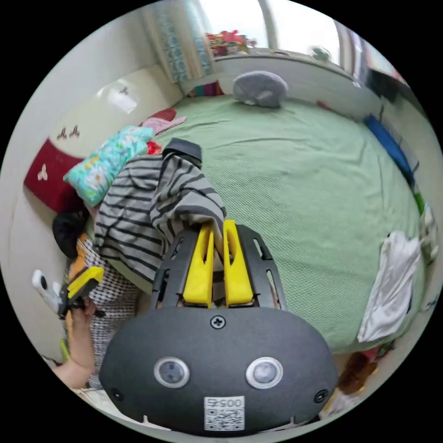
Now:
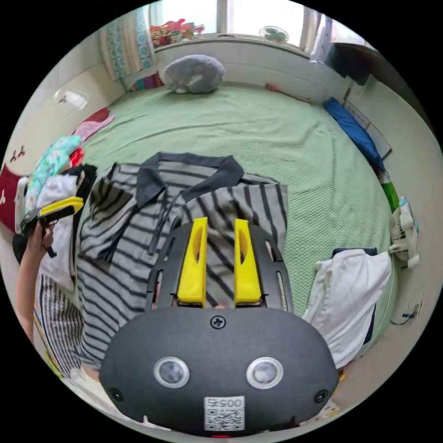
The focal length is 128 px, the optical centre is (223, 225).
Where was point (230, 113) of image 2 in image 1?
[303, 130]
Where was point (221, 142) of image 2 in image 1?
[311, 156]
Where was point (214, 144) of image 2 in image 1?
[306, 156]
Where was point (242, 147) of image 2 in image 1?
[326, 162]
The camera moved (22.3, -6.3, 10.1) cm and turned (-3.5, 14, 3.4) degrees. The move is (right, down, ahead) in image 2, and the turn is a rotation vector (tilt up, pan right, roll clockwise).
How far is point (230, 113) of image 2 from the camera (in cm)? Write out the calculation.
Same point in image 1: (303, 130)
Lens distortion: too large to triangulate
Depth ≈ 42.0 cm
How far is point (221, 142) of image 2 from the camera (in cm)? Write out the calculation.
Same point in image 1: (311, 156)
Lens distortion: too large to triangulate
Depth ≈ 33.0 cm
